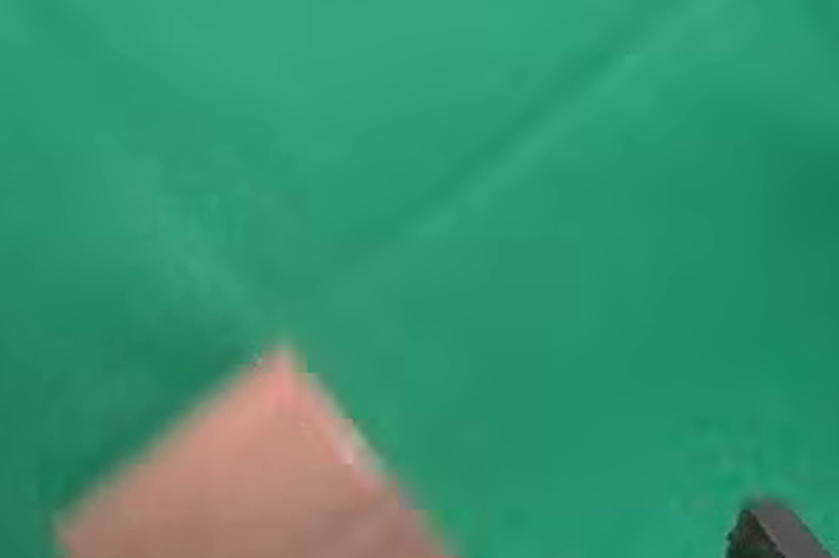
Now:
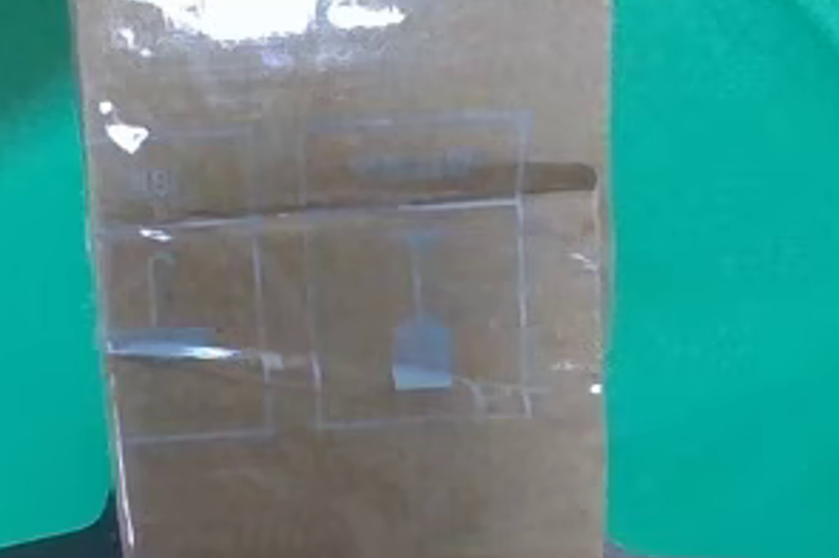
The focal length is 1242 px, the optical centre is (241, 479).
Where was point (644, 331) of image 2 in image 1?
out of view
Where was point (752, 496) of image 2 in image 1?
[263, 188]
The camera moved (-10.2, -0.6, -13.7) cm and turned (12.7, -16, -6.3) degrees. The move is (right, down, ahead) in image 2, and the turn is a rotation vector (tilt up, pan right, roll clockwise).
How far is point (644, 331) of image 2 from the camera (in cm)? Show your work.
Match in image 1: out of view, so can't triangulate
Estimated depth ~ 62.0 cm
